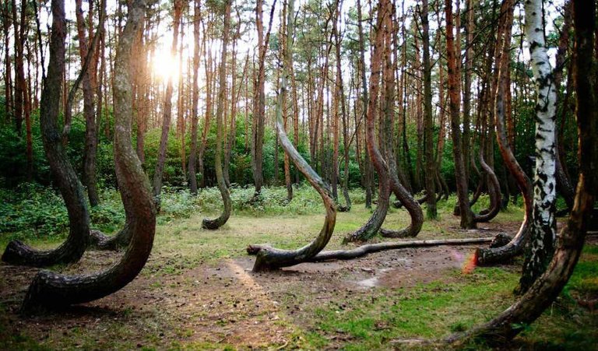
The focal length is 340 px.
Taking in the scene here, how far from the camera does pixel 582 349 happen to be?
268 centimetres

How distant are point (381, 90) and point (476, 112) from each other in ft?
39.7

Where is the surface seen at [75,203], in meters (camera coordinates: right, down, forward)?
(-4.32, 0.54, 6.64)

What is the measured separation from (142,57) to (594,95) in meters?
20.6

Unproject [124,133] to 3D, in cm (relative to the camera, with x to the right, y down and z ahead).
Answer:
(-227, -55, 450)

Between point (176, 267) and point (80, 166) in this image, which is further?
point (80, 166)

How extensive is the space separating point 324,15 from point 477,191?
45.9 feet

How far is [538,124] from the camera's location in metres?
4.61

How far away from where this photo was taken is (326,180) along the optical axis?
2569 centimetres

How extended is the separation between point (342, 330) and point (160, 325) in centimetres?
226

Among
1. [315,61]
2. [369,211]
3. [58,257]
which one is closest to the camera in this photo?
[58,257]

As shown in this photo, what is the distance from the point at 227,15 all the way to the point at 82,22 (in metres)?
6.11

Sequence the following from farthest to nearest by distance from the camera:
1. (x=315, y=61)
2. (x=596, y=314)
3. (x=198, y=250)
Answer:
(x=315, y=61)
(x=198, y=250)
(x=596, y=314)

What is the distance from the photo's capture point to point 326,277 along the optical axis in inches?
255

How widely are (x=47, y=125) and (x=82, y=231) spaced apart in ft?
6.93

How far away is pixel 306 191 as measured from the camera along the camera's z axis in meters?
24.3

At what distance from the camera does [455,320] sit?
14.0ft

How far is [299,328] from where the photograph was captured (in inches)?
166

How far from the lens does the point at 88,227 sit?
691cm

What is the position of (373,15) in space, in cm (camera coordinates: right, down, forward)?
(373, -804, 1727)

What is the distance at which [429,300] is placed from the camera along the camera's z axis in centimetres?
515

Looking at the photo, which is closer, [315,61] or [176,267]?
[176,267]

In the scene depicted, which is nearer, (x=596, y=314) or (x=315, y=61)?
(x=596, y=314)
